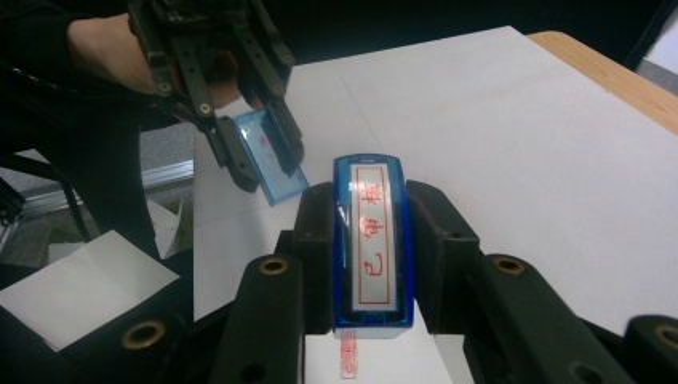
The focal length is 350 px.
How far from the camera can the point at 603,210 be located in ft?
1.00

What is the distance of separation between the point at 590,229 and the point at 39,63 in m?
0.46

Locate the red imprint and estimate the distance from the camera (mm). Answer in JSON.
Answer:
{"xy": [346, 354], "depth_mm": 237}

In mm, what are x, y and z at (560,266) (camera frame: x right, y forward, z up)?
(175, 272, -59)

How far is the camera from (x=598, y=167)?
0.34 m

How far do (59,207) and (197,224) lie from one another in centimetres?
149.2

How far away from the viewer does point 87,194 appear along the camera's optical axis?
0.41 m

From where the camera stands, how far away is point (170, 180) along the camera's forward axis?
1.39m

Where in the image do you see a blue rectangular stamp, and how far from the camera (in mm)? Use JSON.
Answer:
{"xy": [373, 240], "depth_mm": 88}

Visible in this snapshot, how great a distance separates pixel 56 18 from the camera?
250mm

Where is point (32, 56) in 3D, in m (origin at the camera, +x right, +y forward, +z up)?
(-0.224, 0.254, 0.099)

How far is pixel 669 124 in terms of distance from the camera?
402 millimetres

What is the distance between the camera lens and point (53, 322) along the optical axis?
26.5cm

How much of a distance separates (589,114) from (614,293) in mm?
230

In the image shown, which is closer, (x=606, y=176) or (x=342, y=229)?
(x=342, y=229)

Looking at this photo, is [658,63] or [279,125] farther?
[658,63]

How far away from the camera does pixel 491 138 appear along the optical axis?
37.6cm

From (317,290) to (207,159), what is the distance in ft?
1.11

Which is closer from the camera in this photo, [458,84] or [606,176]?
[606,176]
